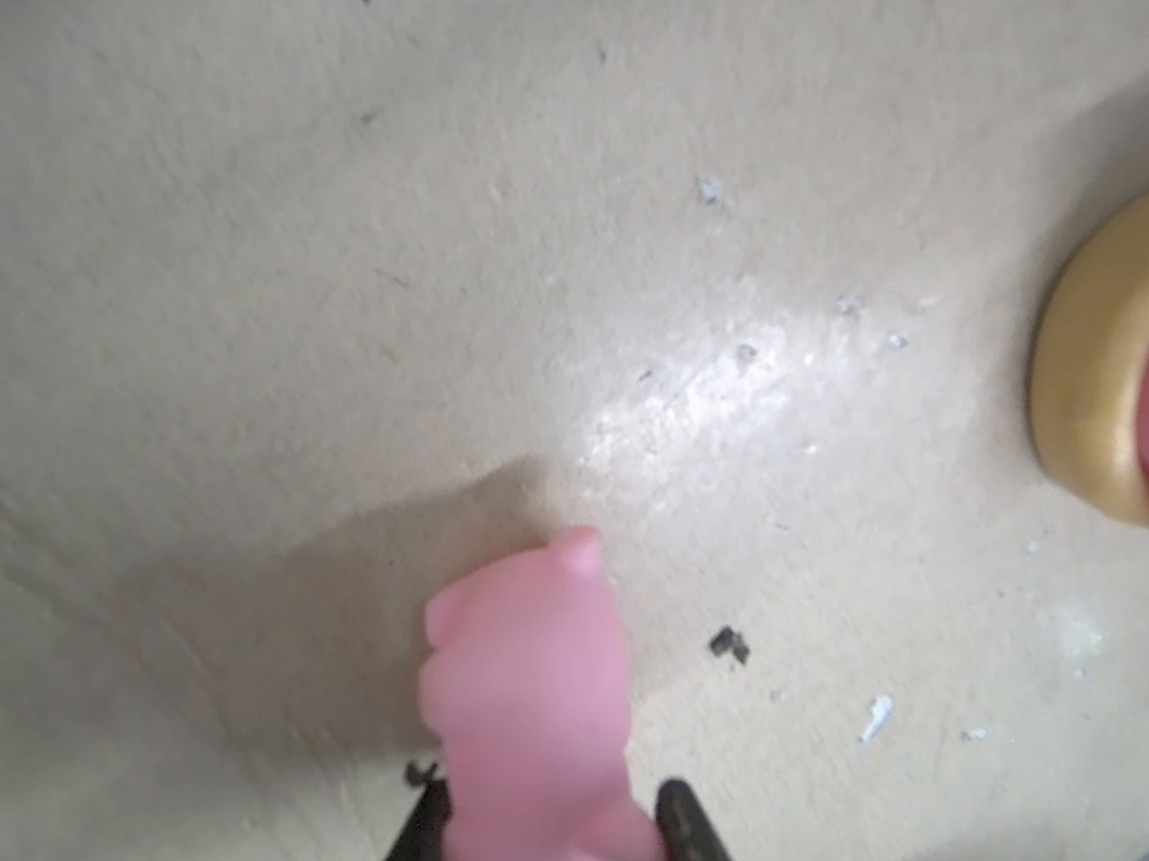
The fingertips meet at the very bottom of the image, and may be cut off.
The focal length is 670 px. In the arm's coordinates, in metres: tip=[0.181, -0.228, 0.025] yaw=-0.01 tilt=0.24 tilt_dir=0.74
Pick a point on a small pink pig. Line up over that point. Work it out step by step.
Small pink pig: at (522, 708)
Going straight down, the gripper lands at: (557, 822)
Gap right in the picture ≈ -0.006 m
Gap up in the picture ≈ 0.026 m
Picture right, in the arm's axes = (cos(yaw), sin(yaw)) = (cos(-0.01), sin(-0.01)) = (1.000, -0.010)
Picture up, in the arm's axes = (-sin(yaw), cos(yaw)) = (0.010, 1.000)
Move = gap right × picture right + gap up × picture up = -0.006 × (1.000, -0.010) + 0.026 × (0.010, 1.000) = (-0.006, 0.026) m
New position = tip + move = (0.181, -0.228) + (-0.006, 0.026) = (0.175, -0.202) m
Distance to move = √((-0.006)² + 0.026²) = 0.027 m
Lined up to begin with (within 0.02 m)? 0.027 ≥ 0.02, so no
